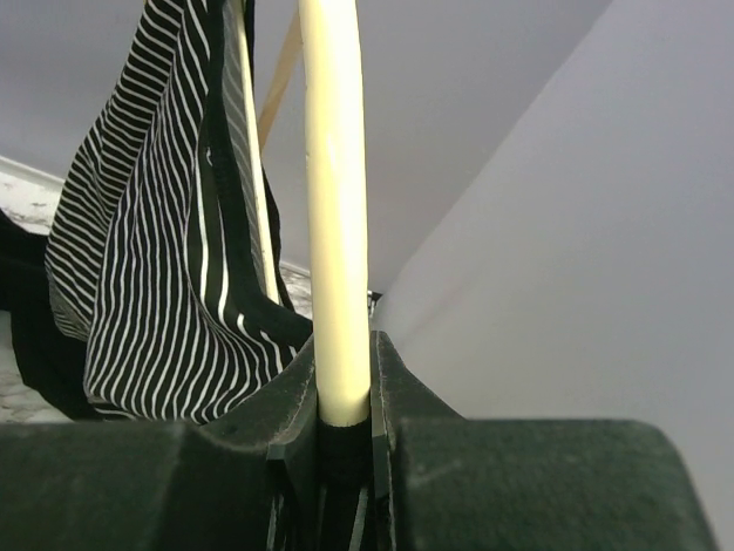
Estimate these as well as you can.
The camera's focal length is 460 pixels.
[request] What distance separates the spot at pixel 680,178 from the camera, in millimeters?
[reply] approx. 384 millimeters
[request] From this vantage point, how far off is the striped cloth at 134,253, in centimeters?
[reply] approx. 25.7 centimeters
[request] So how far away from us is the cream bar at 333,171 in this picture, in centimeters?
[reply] approx. 9.1 centimeters
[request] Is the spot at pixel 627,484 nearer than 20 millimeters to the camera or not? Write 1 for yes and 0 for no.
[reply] 0
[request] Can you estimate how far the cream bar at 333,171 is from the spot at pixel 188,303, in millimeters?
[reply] approx. 155 millimeters
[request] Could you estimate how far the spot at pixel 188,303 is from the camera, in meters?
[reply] approx. 0.221 meters
